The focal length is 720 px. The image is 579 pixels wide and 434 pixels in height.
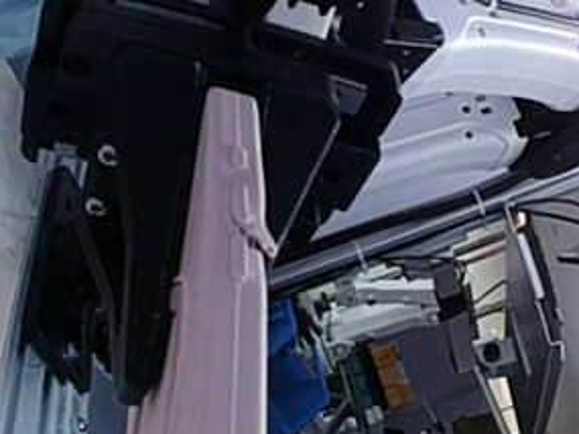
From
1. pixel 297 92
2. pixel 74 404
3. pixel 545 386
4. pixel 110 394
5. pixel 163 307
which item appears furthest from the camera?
pixel 545 386

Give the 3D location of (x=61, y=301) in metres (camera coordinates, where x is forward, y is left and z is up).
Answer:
(0.447, 0.147, -0.054)

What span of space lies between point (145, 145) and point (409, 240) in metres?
0.652

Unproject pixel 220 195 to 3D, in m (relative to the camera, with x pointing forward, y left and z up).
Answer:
(0.137, 0.013, 0.004)

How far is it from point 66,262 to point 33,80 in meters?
0.314

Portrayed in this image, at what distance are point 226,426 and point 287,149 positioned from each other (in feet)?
0.273

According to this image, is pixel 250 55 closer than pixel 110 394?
Yes

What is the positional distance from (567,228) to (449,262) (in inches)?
5.93

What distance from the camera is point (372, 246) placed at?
0.785m

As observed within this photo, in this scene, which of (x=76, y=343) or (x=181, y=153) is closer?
(x=181, y=153)

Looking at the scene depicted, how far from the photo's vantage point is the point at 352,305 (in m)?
1.388

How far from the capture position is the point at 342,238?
79.7 centimetres

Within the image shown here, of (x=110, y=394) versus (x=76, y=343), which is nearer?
(x=76, y=343)

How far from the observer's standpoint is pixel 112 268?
18.2 cm

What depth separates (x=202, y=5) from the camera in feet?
0.607

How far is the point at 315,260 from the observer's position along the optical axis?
79.4cm

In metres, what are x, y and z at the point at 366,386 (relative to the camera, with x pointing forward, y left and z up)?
(4.054, -0.456, -0.969)

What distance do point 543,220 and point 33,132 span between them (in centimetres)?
70.2

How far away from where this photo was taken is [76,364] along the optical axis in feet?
1.445

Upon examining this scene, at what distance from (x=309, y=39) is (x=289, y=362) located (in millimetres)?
666

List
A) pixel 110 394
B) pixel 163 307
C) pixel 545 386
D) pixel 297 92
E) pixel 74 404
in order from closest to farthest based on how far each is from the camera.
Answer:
pixel 163 307 < pixel 297 92 < pixel 74 404 < pixel 110 394 < pixel 545 386

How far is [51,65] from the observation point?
0.178m

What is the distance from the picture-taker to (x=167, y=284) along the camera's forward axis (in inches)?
6.00
